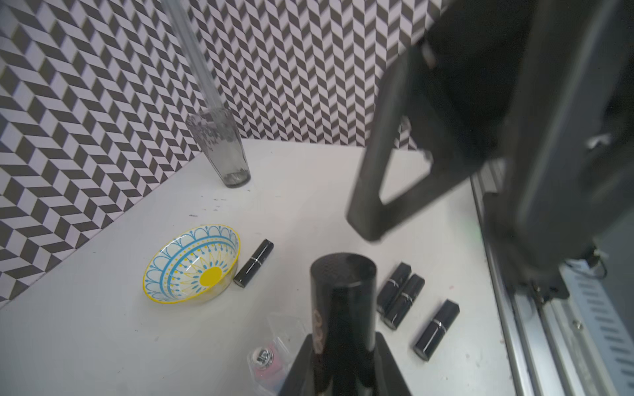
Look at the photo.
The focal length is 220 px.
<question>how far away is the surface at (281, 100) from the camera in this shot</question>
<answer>0.621 metres</answer>
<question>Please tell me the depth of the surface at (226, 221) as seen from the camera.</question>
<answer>0.414 metres</answer>
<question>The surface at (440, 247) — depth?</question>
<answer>0.344 metres</answer>
